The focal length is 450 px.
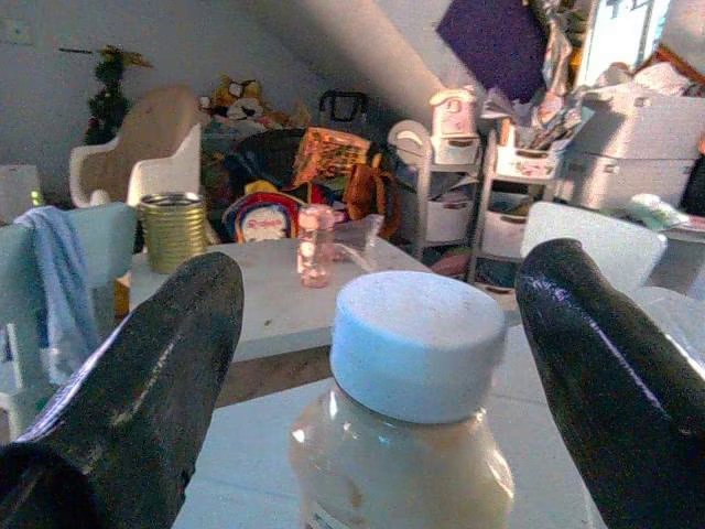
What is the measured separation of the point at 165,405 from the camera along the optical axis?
6.3 cm

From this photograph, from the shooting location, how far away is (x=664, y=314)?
42.3 cm

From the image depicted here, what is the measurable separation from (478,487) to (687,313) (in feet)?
1.473

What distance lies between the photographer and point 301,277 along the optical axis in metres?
1.023

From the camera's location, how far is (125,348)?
6.4 cm

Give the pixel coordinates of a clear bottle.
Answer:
(404, 463)

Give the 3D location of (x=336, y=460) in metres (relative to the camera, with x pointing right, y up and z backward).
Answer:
(-0.003, -0.041, -0.093)

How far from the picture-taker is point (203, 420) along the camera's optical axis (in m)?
0.077

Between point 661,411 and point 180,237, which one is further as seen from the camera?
point 180,237

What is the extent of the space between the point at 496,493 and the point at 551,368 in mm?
34

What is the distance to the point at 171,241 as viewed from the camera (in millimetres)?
1016

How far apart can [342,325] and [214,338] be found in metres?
0.024

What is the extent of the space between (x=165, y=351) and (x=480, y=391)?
58 mm

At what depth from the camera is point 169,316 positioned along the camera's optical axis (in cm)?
7.1

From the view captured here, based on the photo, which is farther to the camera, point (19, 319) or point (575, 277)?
point (19, 319)

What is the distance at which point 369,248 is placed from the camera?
119.1 cm

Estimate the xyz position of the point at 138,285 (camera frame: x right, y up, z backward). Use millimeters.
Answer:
(-471, -53, -981)

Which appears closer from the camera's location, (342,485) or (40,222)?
(342,485)
